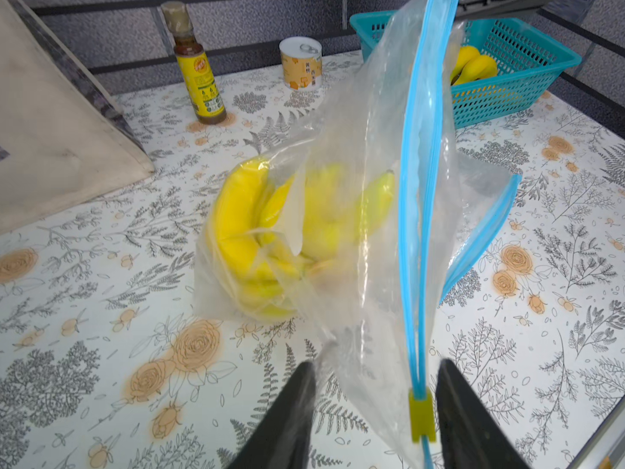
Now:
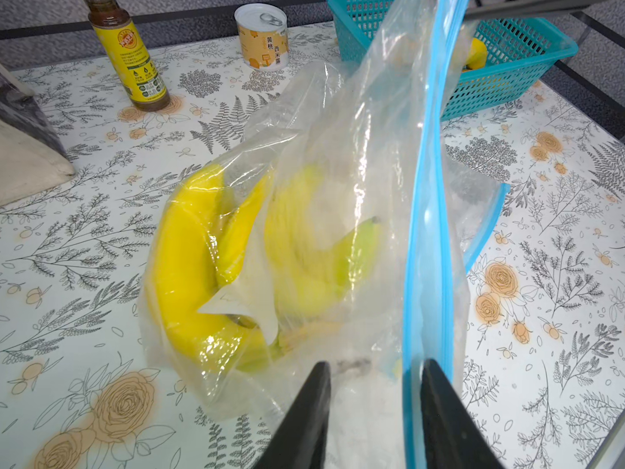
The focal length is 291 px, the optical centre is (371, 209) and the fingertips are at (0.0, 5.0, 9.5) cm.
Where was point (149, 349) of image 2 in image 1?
[210, 296]
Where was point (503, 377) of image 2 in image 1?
[519, 340]
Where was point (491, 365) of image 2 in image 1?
[508, 330]
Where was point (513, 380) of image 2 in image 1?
[529, 344]
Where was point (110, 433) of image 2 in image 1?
[186, 364]
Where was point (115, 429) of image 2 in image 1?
[190, 362]
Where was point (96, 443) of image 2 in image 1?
[176, 371]
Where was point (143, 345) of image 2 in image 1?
[210, 300]
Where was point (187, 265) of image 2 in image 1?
[237, 214]
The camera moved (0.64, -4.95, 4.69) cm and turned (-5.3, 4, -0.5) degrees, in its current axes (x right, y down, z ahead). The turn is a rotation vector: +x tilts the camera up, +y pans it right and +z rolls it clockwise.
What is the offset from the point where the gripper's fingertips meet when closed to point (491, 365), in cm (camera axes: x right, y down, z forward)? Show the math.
Same point in image 1: (508, 330)
Lens distortion: small
With the camera's turn undone = (508, 330) rotated by (5.3, -4, 0.5) degrees = (479, 298)
Parallax in y = 298 - 365 = -67 px
Pixels from centre = 298 - 209 = 89 px
Depth = (focal length * move down - pixels from centre * move ahead) / parallax = (291 * (-4.95) - 89 * 4.69) / (-67) = (-1440.45 - 417.41) / (-67) = -1857.86 / (-67) = 27.7 cm
Right of the camera ~ 11.5 cm
Down from the camera ~ 13.9 cm
From the fingertips = (right, down, depth) - fingertips = (11.5, 13.9, 27.7) - (0.0, 5.0, 9.5) = (11.5, 8.9, 18.2) cm
Would the fingertips close on that exact spot? no
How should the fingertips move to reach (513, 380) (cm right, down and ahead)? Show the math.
Same point in image 1: (529, 344)
Lens distortion: small
With the camera's turn undone = (529, 344) rotated by (5.3, -4, 0.5) degrees = (497, 310)
Parallax in y = 310 - 380 = -70 px
Pixels from centre = 310 - 209 = 101 px
Depth = (focal length * move down - pixels from centre * move ahead) / parallax = (291 * (-4.95) - 101 * 4.69) / (-70) = (-1440.45 - 473.69) / (-70) = -1914.14 / (-70) = 27.3 cm
Right of the camera ~ 13.3 cm
Down from the camera ~ 15.1 cm
From the fingertips = (right, down, depth) - fingertips = (13.3, 15.1, 27.3) - (0.0, 5.0, 9.5) = (13.3, 10.1, 17.8) cm
Would the fingertips close on that exact spot? no
